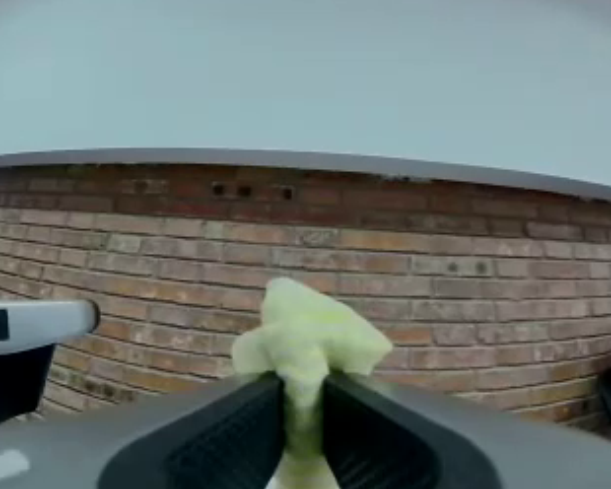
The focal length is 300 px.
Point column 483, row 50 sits 75.0 centimeters from the camera.
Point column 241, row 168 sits 82.1 centimeters from the camera.
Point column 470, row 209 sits 78.7 centimeters from the camera.
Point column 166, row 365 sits 71.9 centimeters from the camera.
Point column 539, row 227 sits 77.4 centimeters from the camera.
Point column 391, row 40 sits 75.2 centimeters from the camera.
